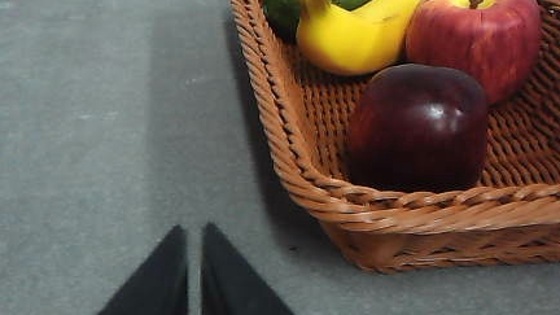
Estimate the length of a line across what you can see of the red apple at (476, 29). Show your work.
True size ≈ 6.7 cm
Opposite edges: (423, 1), (536, 61)
Apparent size = sqrt((536 - 423)^2 + (61 - 1)^2) = 128 px
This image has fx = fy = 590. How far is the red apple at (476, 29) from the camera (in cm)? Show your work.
Distance = focal length * true size / apparent size = 590 * 6.7 / 128 = 30.9 cm
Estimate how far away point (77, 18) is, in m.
0.50
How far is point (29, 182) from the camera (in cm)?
32.1
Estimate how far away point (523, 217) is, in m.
0.21
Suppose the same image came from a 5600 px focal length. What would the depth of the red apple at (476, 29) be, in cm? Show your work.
Distance = focal length * true size / apparent size = 5600 * 6.7 / 128 = 293.1 cm
